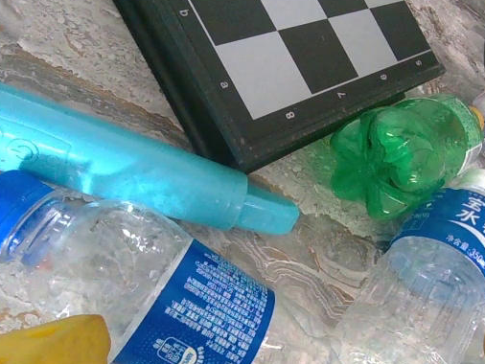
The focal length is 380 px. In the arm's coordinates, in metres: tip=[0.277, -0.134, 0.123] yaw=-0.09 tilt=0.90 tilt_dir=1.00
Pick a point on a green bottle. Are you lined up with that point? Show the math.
Green bottle: at (400, 153)
Where the gripper would land, going straight down: (225, 329)
Error right in the picture: about 0.082 m
Error up in the picture: about 0.082 m
Picture right, in the arm's axes = (cos(yaw), sin(yaw)) = (cos(-0.09), sin(-0.09)) = (0.996, -0.090)
Picture up, in the arm's axes = (-sin(yaw), cos(yaw)) = (0.090, 0.996)
Move = error right * picture right + error up * picture up = 0.082 * (0.996, -0.090) + 0.082 * (0.090, 0.996) = (0.089, 0.074) m
Goal = tip + move = (0.277, -0.134) + (0.089, 0.074) = (0.366, -0.060) m
Distance to move = sqrt(0.089^2 + 0.074^2) = 0.116 m
Lined up (within 0.02 m)? 0.116 >= 0.02, so no
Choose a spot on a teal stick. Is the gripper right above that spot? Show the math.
Teal stick: at (122, 165)
Where the gripper would land, going straight down: (225, 329)
Error right in the picture: about -0.040 m
Error up in the picture: about 0.065 m
Picture right, in the arm's axes = (cos(yaw), sin(yaw)) = (cos(-0.09), sin(-0.09)) = (0.996, -0.090)
Picture up, in the arm's axes = (-sin(yaw), cos(yaw)) = (0.090, 0.996)
Move = error right * picture right + error up * picture up = -0.040 * (0.996, -0.090) + 0.065 * (0.090, 0.996) = (-0.034, 0.068) m
Goal = tip + move = (0.277, -0.134) + (-0.034, 0.068) = (0.243, -0.066) m
Distance to move = sqrt((-0.034)^2 + 0.068^2) = 0.076 m
Lined up (within 0.02 m)? 0.076 >= 0.02, so no
